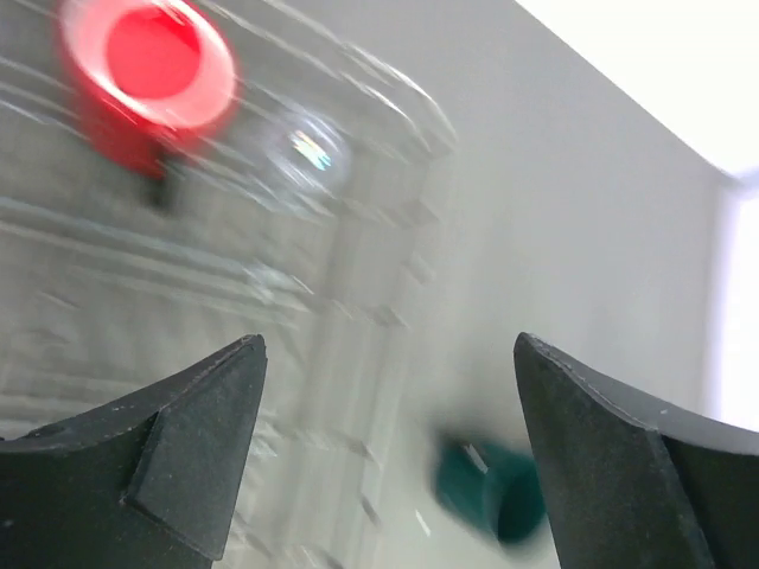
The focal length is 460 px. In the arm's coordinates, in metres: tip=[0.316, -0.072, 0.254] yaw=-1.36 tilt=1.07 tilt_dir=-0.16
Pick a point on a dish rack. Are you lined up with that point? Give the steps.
Dish rack: at (122, 291)
Going straight down, the gripper lands at: (217, 334)
Gap right in the image ≈ -0.066 m
Gap up in the image ≈ 0.030 m
Image right, in the arm's axes = (cos(yaw), sin(yaw)) = (cos(-1.36), sin(-1.36)) = (0.209, -0.978)
Image up, in the arm's axes = (-sin(yaw), cos(yaw)) = (0.978, 0.209)
Move = gap right × image right + gap up × image up = -0.066 × (0.209, -0.978) + 0.030 × (0.978, 0.209) = (0.016, 0.071) m
New position = tip + move = (0.316, -0.072) + (0.016, 0.071) = (0.332, -0.001) m
Length of the move = √(0.016² + 0.071²) = 0.073 m
Lined up (within 0.02 m)? 0.073 ≥ 0.02, so no
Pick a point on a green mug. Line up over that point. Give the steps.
Green mug: at (486, 483)
Going straight down, the gripper lands at: (217, 334)
Gap right in the image ≈ 0.209 m
Gap up in the image ≈ -0.128 m
Image right, in the arm's axes = (cos(yaw), sin(yaw)) = (cos(-1.36), sin(-1.36)) = (0.209, -0.978)
Image up, in the arm's axes = (-sin(yaw), cos(yaw)) = (0.978, 0.209)
Move = gap right × image right + gap up × image up = 0.209 × (0.209, -0.978) + (-0.128) × (0.978, 0.209) = (-0.082, -0.231) m
New position = tip + move = (0.316, -0.072) + (-0.082, -0.231) = (0.234, -0.303) m
Length of the move = √((-0.082)² + (-0.231)²) = 0.245 m
Lined up already (within 0.02 m)? 0.245 ≥ 0.02, so no
